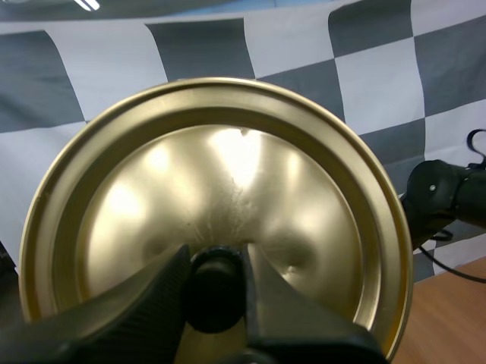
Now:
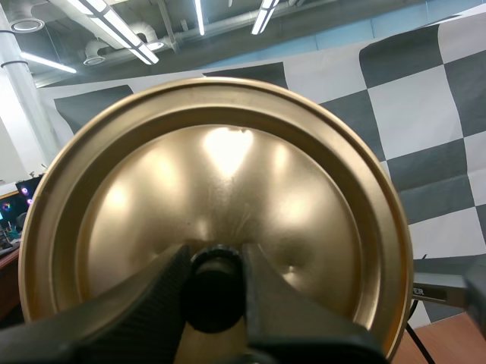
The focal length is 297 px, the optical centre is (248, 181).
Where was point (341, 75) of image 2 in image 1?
[307, 40]
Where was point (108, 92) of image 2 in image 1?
[18, 39]
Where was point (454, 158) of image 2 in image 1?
[414, 137]
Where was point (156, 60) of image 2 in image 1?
[96, 6]
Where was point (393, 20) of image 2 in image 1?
out of view
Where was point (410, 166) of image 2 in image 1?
[372, 145]
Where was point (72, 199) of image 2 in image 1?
moved
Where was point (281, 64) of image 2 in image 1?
[241, 20]
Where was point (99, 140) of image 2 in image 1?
moved
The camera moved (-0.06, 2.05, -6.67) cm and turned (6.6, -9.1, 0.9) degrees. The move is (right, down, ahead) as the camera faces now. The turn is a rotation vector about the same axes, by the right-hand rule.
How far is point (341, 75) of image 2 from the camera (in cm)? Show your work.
In image 1: (307, 40)
Lens distortion: small
Without the rotation = (307, 40) rotated by (-6.6, 9.1, -0.9) degrees = (352, 74)
Shift in x = 352 - 341 = 11 px
Pixels from centre = 352 - 248 = 104 px
Depth = (focal length × move right - pixels from centre × move ahead) / shift = (297 × (-0.06) - 104 × (-6.67)) / 11 = (-17.82 - (-693.68)) / 11 = 675.86 / 11 = 61.4 cm
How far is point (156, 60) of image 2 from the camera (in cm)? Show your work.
In image 1: (96, 6)
Lens distortion: small
Without the rotation = (96, 6) rotated by (-6.6, 9.1, -0.9) degrees = (156, 60)
Shift in x = 156 - 156 = 0 px, too small to triangulate
Depth by eye ≈ 545.5 cm
